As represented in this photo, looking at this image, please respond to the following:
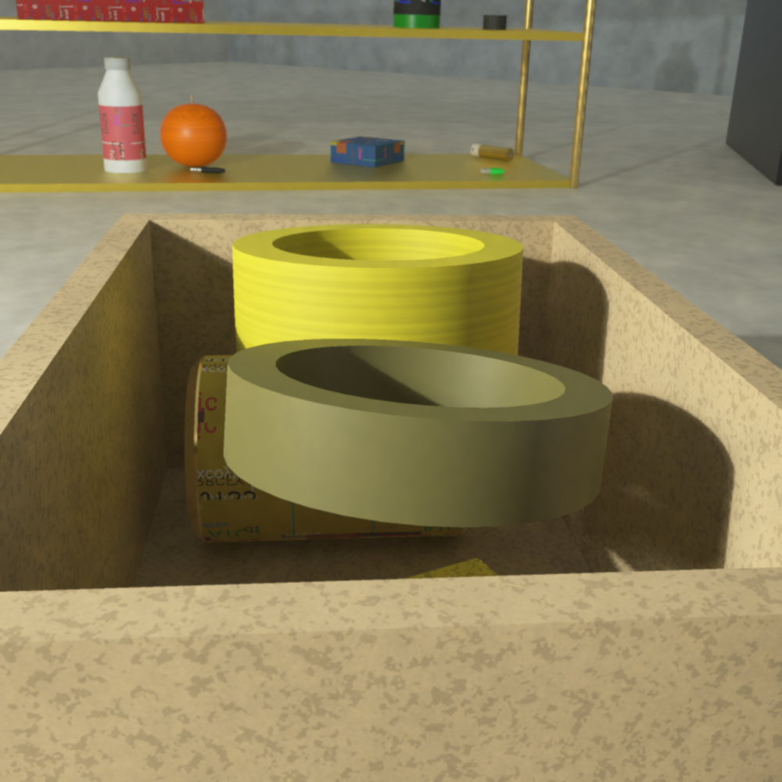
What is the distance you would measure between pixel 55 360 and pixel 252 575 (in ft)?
0.474

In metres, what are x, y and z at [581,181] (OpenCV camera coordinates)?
(0.251, -0.276, 1.240)

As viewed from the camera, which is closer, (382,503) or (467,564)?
(382,503)

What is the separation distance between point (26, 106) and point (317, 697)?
6.735 ft

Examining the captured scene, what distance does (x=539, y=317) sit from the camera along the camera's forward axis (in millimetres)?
429

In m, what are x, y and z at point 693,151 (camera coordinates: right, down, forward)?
(0.499, -0.395, 1.550)

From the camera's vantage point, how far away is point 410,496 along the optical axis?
203mm

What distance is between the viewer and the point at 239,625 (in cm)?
13.8

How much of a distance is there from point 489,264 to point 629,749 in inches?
7.14

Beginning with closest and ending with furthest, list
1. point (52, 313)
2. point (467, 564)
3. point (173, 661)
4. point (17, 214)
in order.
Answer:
point (173, 661)
point (52, 313)
point (467, 564)
point (17, 214)

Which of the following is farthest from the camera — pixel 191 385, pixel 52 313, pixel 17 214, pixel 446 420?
pixel 17 214

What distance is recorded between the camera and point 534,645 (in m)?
0.142

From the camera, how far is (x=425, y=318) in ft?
0.970

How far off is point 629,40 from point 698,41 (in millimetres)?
206

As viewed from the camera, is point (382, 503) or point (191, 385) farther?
point (191, 385)

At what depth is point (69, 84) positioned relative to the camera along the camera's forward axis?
2.507m

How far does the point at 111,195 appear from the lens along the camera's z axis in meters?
1.076

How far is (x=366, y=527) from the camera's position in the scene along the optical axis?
1.181 feet

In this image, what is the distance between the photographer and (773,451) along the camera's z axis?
224mm

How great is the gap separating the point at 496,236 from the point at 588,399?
0.454 ft

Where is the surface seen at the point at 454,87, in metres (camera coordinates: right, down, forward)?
(0.184, -0.873, 2.707)

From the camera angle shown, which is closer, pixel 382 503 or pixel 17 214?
pixel 382 503

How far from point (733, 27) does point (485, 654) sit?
2.858m
